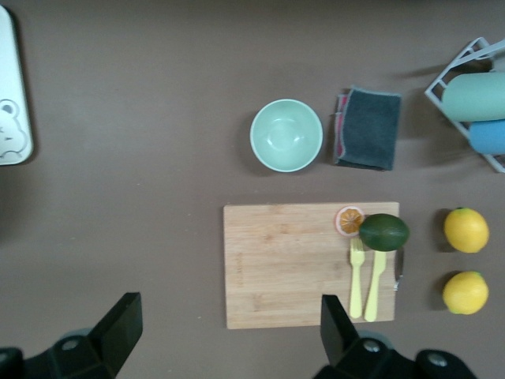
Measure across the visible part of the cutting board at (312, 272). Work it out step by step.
Physical span ≈ 23.7 cm
Opposite edges: (311, 204), (314, 325)
Span in pixels = sqrt((314 - 311)^2 + (325 - 204)^2) = 121 px
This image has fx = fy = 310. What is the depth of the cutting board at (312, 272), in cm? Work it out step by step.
Depth = focal length * physical span / span in pixels = 310 * 23.7 / 121 = 60.7 cm
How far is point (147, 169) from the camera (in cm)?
55.2
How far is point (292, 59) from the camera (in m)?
0.55
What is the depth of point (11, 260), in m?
0.56
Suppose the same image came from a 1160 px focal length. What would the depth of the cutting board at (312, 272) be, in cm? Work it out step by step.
Depth = focal length * physical span / span in pixels = 1160 * 23.7 / 121 = 227.2 cm
